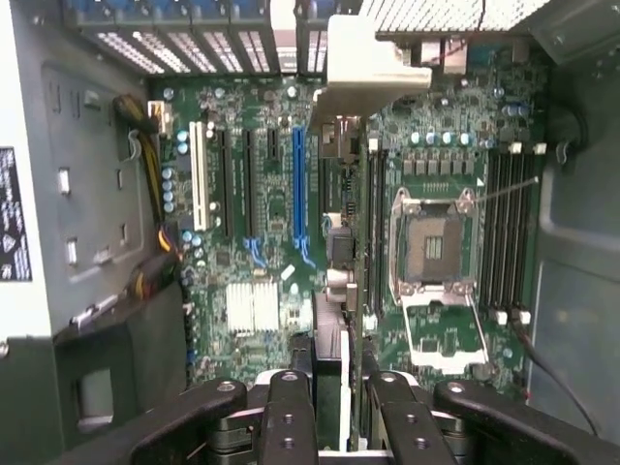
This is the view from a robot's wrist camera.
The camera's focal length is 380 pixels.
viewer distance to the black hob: Not in view
processor socket position in the image: (433, 247)
